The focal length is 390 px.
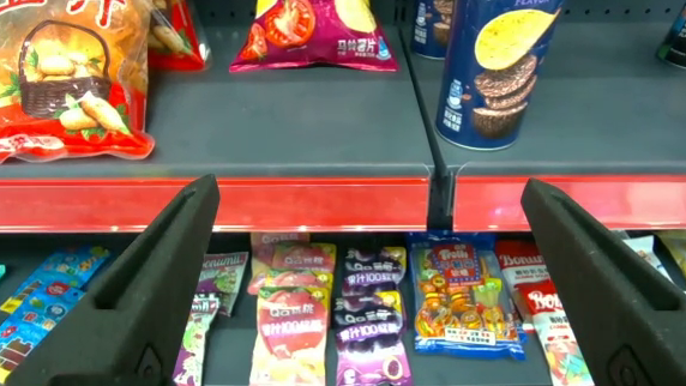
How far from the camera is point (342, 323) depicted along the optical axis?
0.63m

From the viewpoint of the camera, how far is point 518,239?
2.464 ft

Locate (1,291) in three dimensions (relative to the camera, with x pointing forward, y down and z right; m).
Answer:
(0.681, 0.175, -0.604)

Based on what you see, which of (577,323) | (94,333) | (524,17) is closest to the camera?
(94,333)

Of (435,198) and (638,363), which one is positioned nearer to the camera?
(638,363)

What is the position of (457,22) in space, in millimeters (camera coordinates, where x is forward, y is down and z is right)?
(263, -113, 76)

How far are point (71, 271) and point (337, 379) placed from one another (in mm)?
520

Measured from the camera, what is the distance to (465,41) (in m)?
0.26

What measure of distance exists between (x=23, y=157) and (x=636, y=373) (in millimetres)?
372

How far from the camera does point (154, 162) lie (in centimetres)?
29.1

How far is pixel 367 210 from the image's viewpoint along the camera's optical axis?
27.8cm

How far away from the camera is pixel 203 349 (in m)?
0.59

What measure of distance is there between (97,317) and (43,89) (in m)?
0.30

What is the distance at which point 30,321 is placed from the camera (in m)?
0.62

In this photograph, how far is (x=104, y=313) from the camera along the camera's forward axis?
73 millimetres

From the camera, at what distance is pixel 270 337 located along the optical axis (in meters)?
0.60

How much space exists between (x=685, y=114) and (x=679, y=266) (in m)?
0.56

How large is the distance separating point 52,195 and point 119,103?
8.4cm

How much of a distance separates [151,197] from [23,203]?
99mm

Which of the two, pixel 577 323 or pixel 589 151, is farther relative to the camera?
pixel 589 151

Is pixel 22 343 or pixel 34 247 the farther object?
pixel 34 247

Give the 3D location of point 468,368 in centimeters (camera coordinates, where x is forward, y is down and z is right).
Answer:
(58.1, 26.7, 19.0)

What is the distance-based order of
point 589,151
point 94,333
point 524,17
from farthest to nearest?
1. point 589,151
2. point 524,17
3. point 94,333
